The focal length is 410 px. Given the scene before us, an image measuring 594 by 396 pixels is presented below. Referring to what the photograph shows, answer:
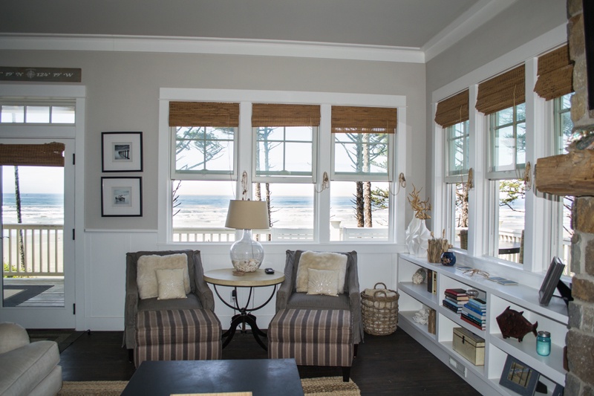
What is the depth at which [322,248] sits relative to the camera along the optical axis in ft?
14.7

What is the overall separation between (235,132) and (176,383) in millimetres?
2830

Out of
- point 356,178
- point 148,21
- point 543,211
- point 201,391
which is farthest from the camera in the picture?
point 356,178

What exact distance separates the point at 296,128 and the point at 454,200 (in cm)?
181

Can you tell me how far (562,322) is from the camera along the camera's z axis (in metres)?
2.26

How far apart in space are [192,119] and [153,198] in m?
0.93

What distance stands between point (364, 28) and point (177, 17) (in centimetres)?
174

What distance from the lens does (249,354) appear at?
364 centimetres

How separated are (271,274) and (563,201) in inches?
94.1

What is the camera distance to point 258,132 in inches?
176

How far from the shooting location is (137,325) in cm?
313

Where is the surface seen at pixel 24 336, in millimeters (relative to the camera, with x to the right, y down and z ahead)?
(-1747, 889, 2637)

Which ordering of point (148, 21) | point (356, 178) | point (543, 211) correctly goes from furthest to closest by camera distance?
point (356, 178), point (148, 21), point (543, 211)

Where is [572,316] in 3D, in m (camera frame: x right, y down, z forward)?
(1.35, 0.58, 2.02)

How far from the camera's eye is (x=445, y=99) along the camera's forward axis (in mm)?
4188

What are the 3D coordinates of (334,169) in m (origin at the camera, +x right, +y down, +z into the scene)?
(0.41, -0.31, 4.55)

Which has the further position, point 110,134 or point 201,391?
point 110,134

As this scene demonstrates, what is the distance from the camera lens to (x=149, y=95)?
432cm

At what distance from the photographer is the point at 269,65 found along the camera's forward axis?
4414 millimetres

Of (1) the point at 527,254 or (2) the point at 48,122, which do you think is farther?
(2) the point at 48,122

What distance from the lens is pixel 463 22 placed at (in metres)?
3.74

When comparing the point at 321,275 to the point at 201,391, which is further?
the point at 321,275

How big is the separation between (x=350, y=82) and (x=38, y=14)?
3036mm
